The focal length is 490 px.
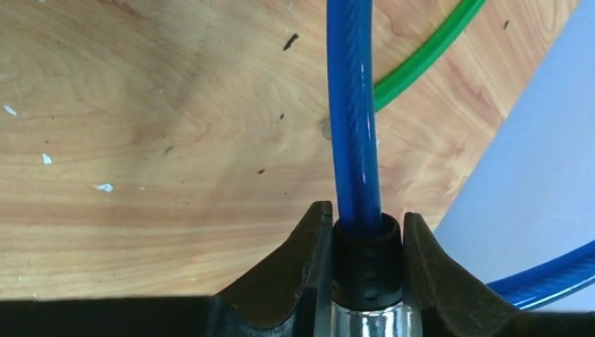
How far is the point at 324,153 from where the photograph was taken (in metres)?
0.289

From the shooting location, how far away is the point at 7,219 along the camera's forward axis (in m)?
0.167

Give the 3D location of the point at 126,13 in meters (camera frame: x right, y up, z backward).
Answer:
(-0.050, 0.046, -0.154)

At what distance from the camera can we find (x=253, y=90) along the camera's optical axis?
0.214m

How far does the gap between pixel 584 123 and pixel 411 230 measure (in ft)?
1.902

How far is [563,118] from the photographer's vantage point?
1.953 ft

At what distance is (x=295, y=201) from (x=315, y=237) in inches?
7.05

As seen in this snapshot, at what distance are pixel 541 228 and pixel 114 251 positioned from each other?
556 mm

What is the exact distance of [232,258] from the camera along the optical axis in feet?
0.910

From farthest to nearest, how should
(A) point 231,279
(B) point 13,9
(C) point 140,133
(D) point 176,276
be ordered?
(A) point 231,279 > (D) point 176,276 > (C) point 140,133 > (B) point 13,9

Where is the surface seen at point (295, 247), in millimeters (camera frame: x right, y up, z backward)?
(0, -17, -108)

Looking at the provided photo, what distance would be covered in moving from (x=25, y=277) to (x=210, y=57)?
10.0 cm

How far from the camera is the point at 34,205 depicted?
171 millimetres

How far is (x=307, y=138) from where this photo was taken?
0.266 metres

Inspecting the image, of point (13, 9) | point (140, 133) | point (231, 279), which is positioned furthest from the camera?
point (231, 279)

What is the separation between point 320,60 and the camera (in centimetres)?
23.6

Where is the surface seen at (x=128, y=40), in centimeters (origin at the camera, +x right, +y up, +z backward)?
(-5.1, 4.0, -15.9)

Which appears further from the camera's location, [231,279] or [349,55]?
[231,279]

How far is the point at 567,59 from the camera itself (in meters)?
0.597

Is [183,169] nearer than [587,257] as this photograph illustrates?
No

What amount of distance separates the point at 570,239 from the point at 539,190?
0.242 ft

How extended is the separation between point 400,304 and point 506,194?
0.553 m

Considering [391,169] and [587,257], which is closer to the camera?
[587,257]
